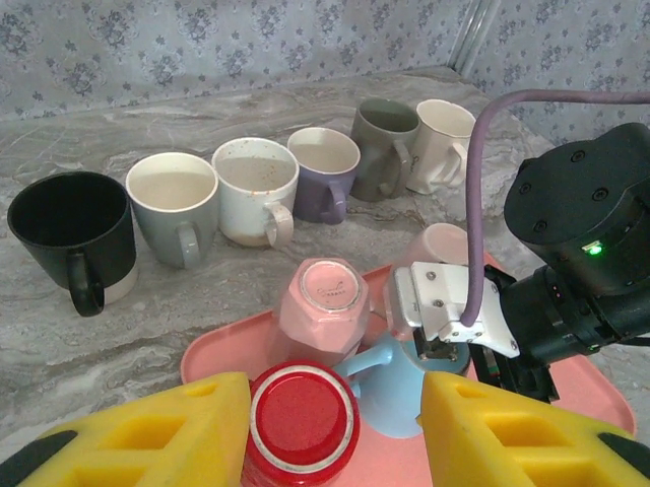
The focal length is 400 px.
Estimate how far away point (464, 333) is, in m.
0.22
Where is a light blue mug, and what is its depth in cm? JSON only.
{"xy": [387, 388], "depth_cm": 30.5}
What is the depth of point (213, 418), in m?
0.07
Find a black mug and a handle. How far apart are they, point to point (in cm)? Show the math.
Black mug: pixel (71, 217), depth ≈ 36.1 cm
Handle: pixel (86, 289), depth ≈ 30.2 cm
Offset across the image ≈ 7.8 cm
Depth offset = 36.1 - 30.2 = 5.9 cm
Total distance = sqrt(offset across the image^2 + depth offset^2) = sqrt(7.8^2 + 5.9^2) = 9.8 cm
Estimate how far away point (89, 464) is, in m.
0.06
